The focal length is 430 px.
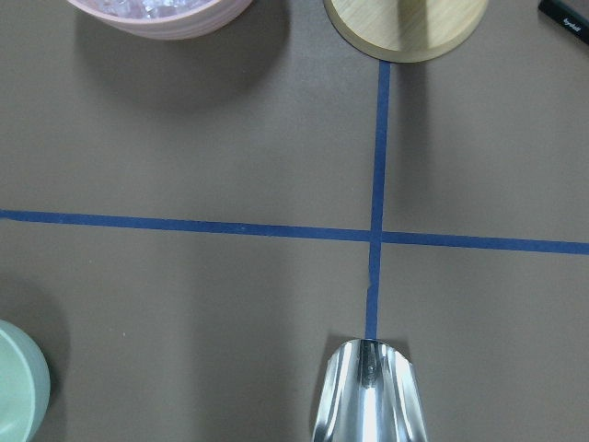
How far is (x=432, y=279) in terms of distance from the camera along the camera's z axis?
0.37 meters

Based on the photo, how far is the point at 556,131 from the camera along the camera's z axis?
1.223 feet

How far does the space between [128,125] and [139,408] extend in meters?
0.26

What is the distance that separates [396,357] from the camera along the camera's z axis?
358mm

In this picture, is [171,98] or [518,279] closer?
[518,279]

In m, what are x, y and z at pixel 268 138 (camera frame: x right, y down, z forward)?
(-0.025, -0.074, 0.388)

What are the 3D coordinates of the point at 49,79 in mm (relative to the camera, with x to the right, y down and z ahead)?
(-234, -133, 403)

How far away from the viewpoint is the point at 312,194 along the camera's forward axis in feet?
1.26

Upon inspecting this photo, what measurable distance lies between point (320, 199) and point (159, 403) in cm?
23.3

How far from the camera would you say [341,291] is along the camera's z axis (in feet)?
1.24

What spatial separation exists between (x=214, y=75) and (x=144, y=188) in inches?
4.83

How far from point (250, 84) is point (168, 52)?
84mm

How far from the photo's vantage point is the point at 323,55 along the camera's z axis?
38.8cm

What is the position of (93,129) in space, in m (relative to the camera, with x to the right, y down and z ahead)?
(-0.189, -0.084, 0.398)

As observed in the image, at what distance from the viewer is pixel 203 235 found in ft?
1.27

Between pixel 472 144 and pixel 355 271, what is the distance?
153 mm

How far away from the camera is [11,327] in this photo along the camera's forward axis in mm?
366

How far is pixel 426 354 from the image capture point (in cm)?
37.0

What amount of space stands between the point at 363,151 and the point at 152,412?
0.30 meters

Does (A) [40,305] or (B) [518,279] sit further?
(A) [40,305]
